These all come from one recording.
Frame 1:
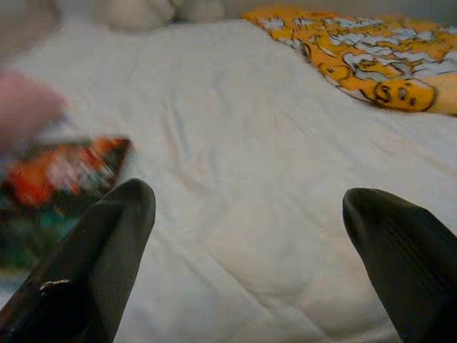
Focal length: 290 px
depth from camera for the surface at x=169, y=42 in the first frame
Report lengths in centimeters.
86.7 cm.
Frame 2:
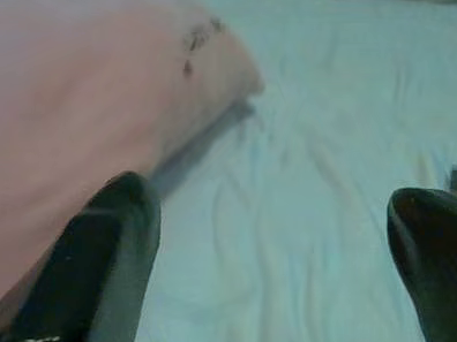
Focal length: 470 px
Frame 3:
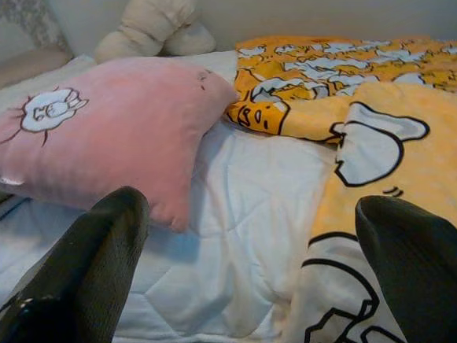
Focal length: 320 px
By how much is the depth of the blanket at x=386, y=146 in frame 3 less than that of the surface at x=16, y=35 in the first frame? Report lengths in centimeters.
44.3 cm.
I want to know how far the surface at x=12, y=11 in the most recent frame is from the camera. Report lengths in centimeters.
114.8 cm.
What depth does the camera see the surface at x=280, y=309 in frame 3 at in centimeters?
31.5 cm.
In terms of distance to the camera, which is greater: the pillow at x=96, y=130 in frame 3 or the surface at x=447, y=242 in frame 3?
The pillow at x=96, y=130 in frame 3.
